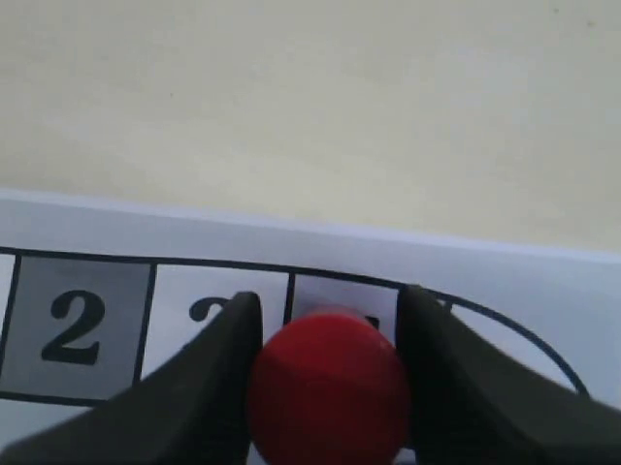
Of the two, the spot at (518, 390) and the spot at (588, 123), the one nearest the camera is the spot at (518, 390).
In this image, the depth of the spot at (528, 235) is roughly 15 centimetres.
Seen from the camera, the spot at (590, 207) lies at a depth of 15 centimetres.
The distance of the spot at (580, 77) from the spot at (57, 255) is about 18 centimetres.
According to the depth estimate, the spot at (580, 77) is 16 centimetres from the camera.
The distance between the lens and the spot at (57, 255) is 16 centimetres.
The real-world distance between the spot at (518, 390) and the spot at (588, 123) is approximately 12 centimetres.
